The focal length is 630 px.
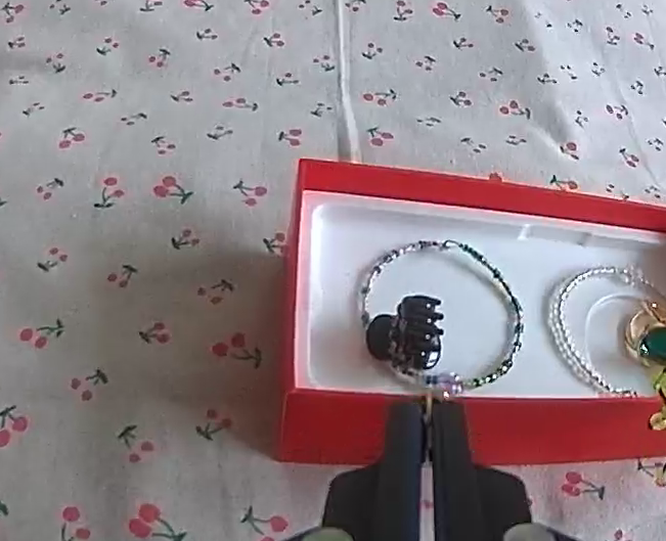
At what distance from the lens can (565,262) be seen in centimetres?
23.8

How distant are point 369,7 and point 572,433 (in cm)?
28.3

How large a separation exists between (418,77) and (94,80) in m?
0.185

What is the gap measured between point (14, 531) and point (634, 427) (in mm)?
214

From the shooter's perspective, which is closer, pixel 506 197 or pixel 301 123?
pixel 506 197

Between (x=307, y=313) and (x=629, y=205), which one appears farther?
(x=629, y=205)

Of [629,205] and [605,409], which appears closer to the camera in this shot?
[605,409]

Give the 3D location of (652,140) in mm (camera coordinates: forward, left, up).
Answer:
(357, -201, 83)

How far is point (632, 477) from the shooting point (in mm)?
219

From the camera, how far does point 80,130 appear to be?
11.51 inches

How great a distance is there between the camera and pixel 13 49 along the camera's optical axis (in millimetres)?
318

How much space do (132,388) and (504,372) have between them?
0.130 metres

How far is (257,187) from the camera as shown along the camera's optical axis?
0.283m

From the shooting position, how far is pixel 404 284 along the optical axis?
22.2cm

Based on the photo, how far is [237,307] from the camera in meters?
0.245

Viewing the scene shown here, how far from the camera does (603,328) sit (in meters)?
0.224

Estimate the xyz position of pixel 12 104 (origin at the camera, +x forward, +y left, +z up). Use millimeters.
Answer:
(299, 174, 86)
